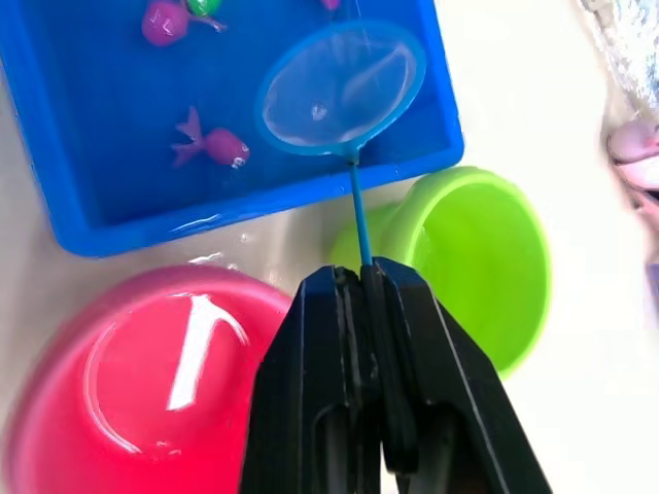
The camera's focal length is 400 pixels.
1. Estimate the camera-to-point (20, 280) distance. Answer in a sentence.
Relative to the camera, point (20, 280) sits at a depth of 180 mm.
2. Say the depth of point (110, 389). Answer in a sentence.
The camera is separated from point (110, 389) by 189 mm.
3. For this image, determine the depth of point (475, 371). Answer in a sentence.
Point (475, 371) sits 61 mm from the camera.
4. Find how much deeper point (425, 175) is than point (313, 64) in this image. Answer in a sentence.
From the viewpoint, point (425, 175) is farther than point (313, 64) by approximately 32 mm.
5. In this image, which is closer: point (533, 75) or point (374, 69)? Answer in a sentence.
From the camera's viewpoint, the closer of point (533, 75) and point (374, 69) is point (374, 69).
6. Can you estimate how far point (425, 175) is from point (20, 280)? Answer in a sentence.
A straight line from point (20, 280) to point (425, 175) would be 200 mm long.
